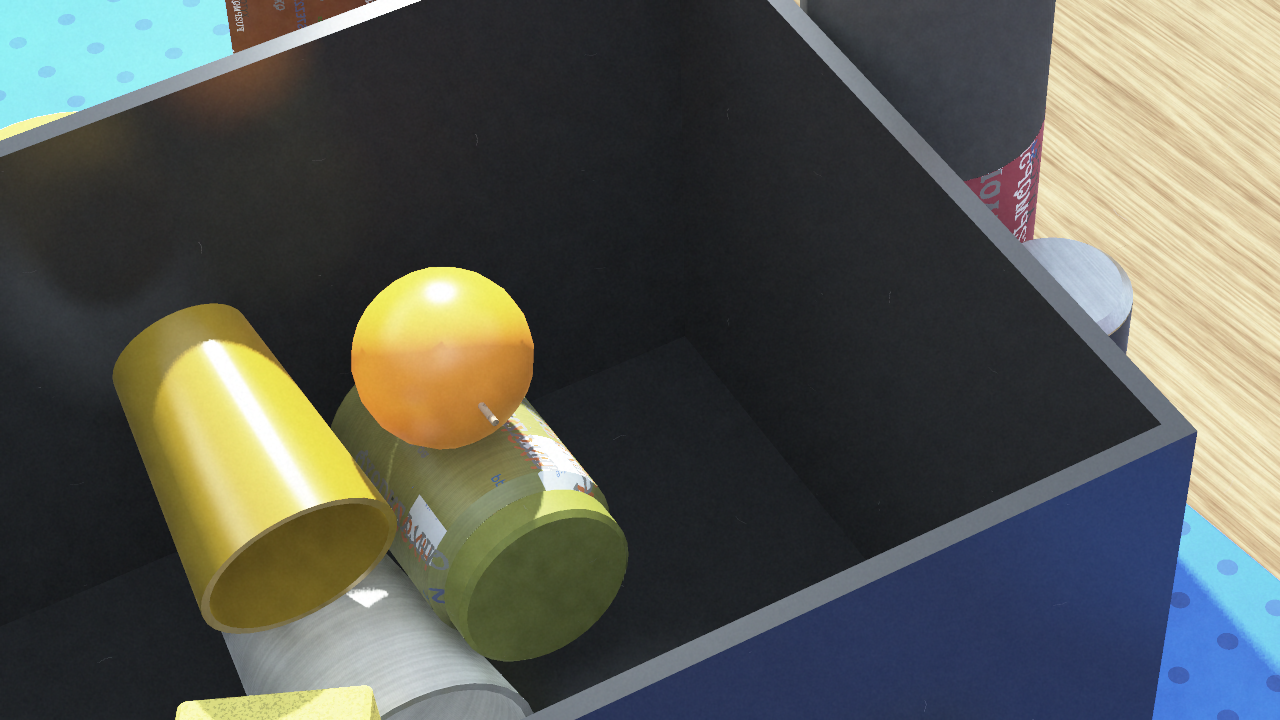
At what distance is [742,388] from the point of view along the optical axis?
48.59 inches

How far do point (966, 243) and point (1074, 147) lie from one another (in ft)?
5.262

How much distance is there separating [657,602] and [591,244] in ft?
0.454

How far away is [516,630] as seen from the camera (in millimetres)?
1068

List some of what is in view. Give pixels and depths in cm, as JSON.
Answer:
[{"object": "cup", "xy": [247, 473], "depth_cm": 102.4}]

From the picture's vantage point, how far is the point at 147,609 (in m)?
1.178

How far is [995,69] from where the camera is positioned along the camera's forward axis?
107.4 centimetres

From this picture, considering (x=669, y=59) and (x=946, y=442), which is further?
(x=669, y=59)

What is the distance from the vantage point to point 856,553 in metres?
1.190

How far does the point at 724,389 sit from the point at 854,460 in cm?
10.2

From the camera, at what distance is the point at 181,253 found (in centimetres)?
109.8

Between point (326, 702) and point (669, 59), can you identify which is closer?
point (326, 702)

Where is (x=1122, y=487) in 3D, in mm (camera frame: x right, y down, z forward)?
(142, 37, 936)

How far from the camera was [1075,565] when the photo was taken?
951 mm

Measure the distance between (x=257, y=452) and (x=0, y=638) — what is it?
194 millimetres

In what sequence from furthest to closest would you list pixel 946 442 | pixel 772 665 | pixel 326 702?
pixel 946 442, pixel 326 702, pixel 772 665

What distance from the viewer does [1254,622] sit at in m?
1.167

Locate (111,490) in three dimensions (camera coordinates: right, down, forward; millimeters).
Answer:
(-192, 47, 1157)
